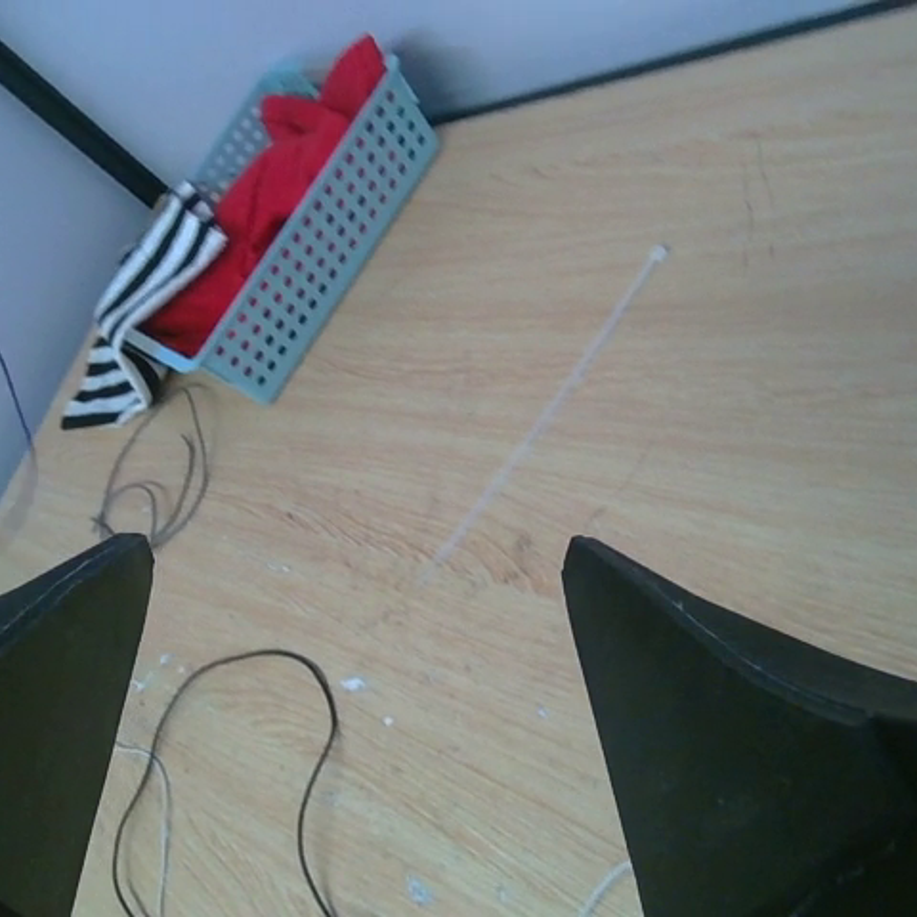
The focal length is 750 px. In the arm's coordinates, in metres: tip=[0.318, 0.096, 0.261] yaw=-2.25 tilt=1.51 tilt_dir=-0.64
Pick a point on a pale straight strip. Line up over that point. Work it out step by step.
Pale straight strip: pixel (656, 256)
Where the gripper would land: (726, 778)
Offset right in the picture ≈ 0.039 m (as if seen from straight overhead; perspective puts the point's pixel left of the landing spot)
Offset up in the picture ≈ 0.285 m
Picture right, in the arm's axes = (cos(yaw), sin(yaw)) = (cos(-2.25), sin(-2.25)) = (-0.628, -0.778)
Picture up, in the arm's axes = (-sin(yaw), cos(yaw)) = (0.778, -0.628)
Move = offset right · picture right + offset up · picture up = 0.039 · (-0.628, -0.778) + 0.285 · (0.778, -0.628) = (0.197, -0.209) m
Goal = tip + move = (0.318, 0.096) + (0.197, -0.209) = (0.515, -0.113) m
Length of the move = √(0.197² + (-0.209)²) = 0.287 m
Already lined up (within 0.02 m)? 0.287 ≥ 0.02, so no
